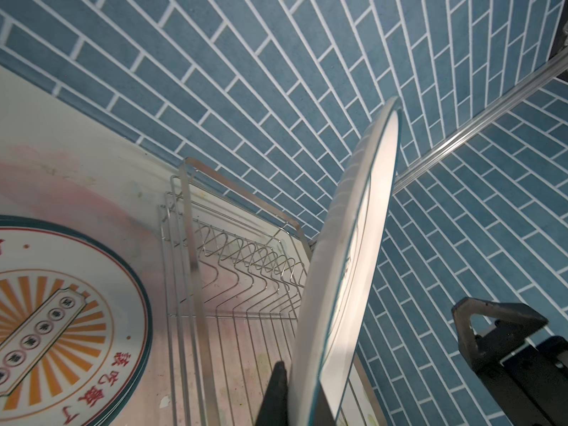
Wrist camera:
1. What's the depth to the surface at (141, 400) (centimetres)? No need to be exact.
Approximately 23 cm.
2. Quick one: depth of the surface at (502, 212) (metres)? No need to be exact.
Looks like 0.61 m.
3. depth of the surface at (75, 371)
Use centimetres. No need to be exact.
Roughly 20 cm.
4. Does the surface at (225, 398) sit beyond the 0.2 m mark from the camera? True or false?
true
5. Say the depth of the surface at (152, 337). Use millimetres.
254 mm, roughly.
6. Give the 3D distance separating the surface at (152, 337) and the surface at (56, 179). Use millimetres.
They're about 223 mm apart.
